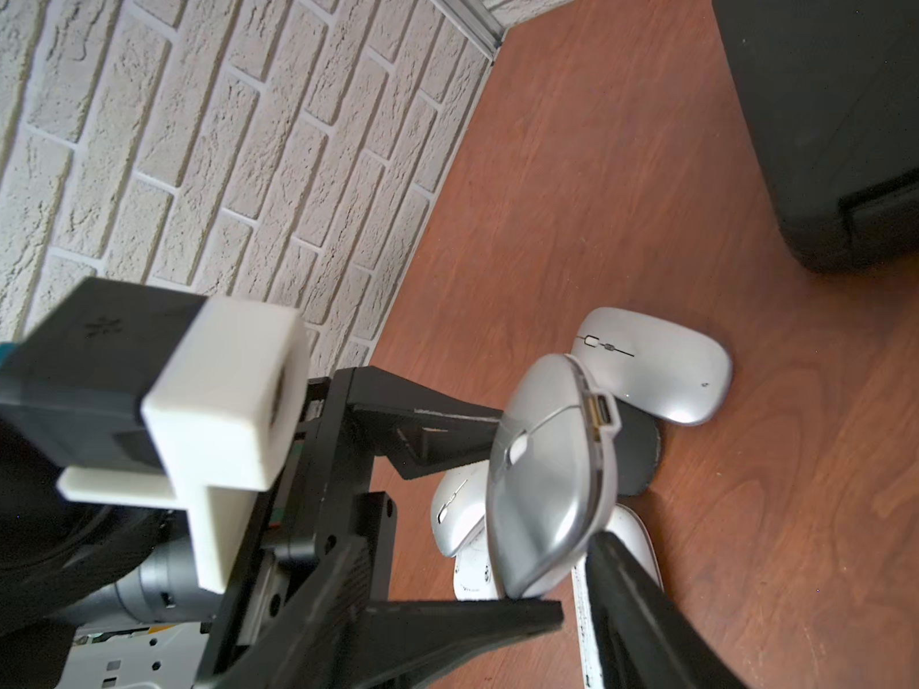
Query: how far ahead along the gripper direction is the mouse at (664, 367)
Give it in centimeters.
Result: 15.5 centimeters
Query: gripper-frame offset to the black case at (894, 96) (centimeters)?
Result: right by 17.2 centimeters / up by 10.0 centimeters / forward by 12.4 centimeters
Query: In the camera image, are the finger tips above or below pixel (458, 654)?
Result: above
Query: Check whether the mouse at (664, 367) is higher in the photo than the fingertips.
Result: yes
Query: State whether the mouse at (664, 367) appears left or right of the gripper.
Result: right
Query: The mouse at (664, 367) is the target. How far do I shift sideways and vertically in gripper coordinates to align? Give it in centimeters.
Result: right by 11.9 centimeters / down by 4.0 centimeters
